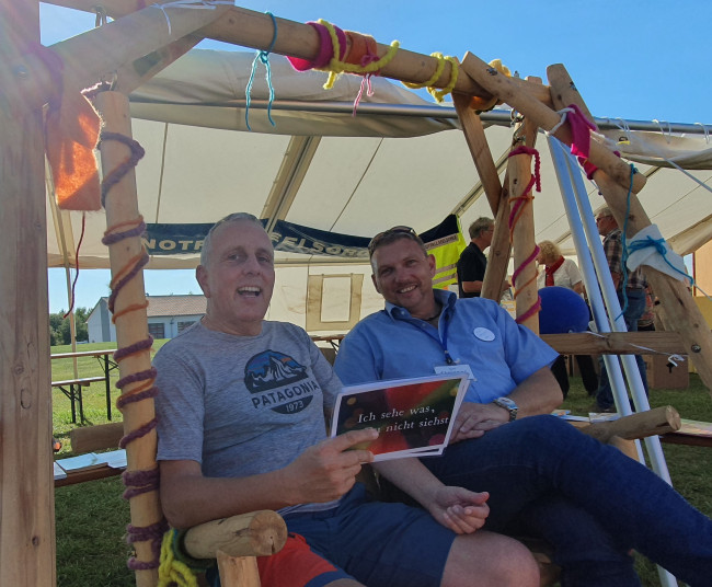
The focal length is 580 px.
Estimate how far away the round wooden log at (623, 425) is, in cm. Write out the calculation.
Edges: (585, 434), (678, 413)
Actual size: about 27.5 cm
Size in the image = sqrt((678 - 585)^2 + (434 - 413)^2) = 95 px
Distance = focal length * actual size / size in the image = 580 * 27.5 / 95 = 167.9 cm
